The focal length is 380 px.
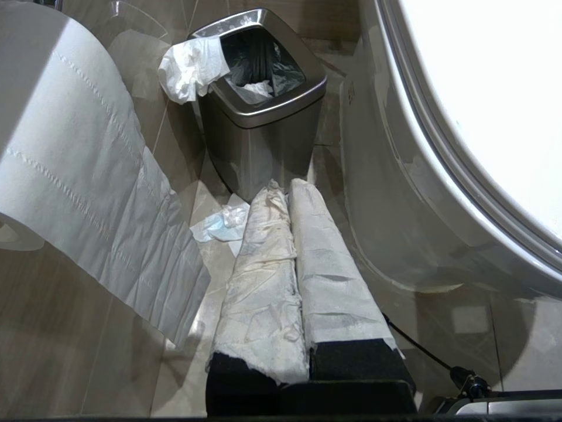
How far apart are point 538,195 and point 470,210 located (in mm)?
52

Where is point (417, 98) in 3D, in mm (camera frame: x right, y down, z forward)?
(142, -117, 412)

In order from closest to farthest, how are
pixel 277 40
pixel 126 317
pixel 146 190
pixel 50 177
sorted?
pixel 50 177, pixel 146 190, pixel 126 317, pixel 277 40

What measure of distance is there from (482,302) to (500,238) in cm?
40.9

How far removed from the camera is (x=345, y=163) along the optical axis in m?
0.854

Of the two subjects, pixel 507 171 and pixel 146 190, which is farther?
pixel 507 171

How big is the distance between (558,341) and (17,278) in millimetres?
816

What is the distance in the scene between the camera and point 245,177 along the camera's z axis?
2.408 ft

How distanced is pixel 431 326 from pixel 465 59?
45.0 centimetres

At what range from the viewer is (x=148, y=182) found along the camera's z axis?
9.83 inches

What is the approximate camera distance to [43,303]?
311 millimetres

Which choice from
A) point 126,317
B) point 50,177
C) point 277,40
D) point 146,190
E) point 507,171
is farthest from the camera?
point 277,40

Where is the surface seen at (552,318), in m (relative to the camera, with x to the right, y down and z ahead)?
(0.486, 0.194, 0.716)

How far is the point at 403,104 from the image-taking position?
0.433 meters

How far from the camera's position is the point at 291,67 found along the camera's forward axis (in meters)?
0.666

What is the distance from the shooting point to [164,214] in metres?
0.288

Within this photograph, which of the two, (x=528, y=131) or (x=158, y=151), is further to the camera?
(x=158, y=151)

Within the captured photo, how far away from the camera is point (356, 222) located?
75.6 cm

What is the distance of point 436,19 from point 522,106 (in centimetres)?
13.6

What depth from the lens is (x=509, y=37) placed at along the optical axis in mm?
404

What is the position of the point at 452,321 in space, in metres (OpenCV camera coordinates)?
(0.295, 0.191, 0.675)

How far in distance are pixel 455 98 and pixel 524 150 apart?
0.078 meters

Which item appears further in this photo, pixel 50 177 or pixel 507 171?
pixel 507 171
